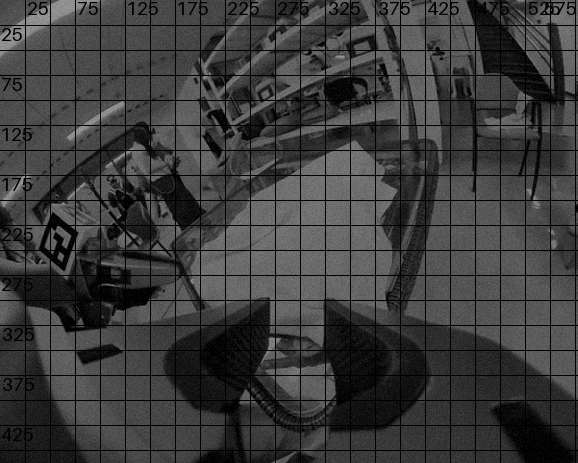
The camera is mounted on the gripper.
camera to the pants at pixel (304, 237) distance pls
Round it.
Around 10 inches

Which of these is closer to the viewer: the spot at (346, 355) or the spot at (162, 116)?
The spot at (346, 355)

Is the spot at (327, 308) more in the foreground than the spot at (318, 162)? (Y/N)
Y

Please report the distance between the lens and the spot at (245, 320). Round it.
Around 3 inches

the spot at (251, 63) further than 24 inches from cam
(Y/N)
Y

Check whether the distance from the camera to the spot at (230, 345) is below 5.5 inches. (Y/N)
Y

